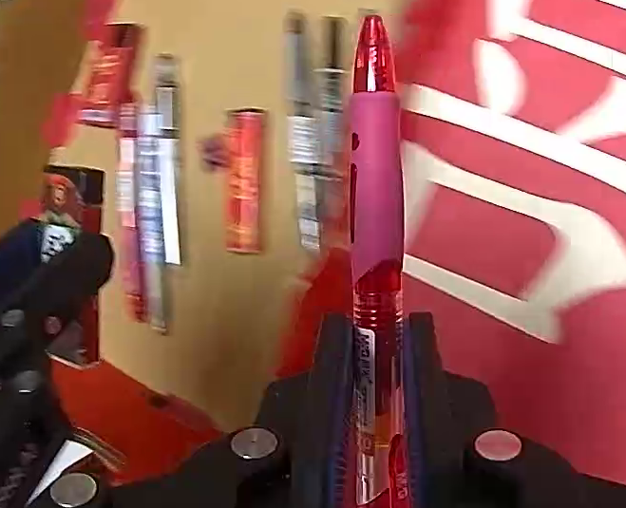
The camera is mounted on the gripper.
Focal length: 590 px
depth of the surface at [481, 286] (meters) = 0.276
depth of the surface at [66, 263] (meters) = 0.170
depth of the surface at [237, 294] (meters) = 0.325
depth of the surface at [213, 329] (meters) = 0.332
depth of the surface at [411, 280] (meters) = 0.290
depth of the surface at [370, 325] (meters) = 0.120
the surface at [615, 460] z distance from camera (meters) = 0.249
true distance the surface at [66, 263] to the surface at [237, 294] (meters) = 0.161
